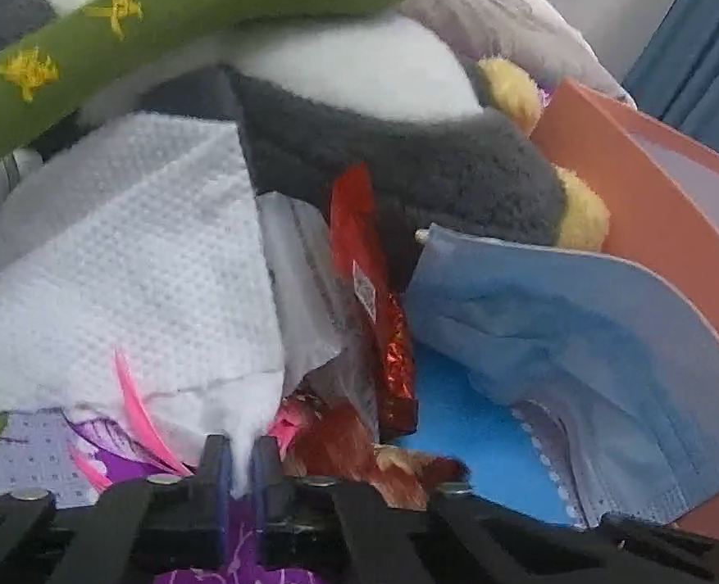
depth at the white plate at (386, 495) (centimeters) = no white plate visible
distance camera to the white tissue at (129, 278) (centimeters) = 19.8
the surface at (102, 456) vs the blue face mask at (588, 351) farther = blue face mask at (588, 351)
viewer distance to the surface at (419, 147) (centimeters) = 22.7
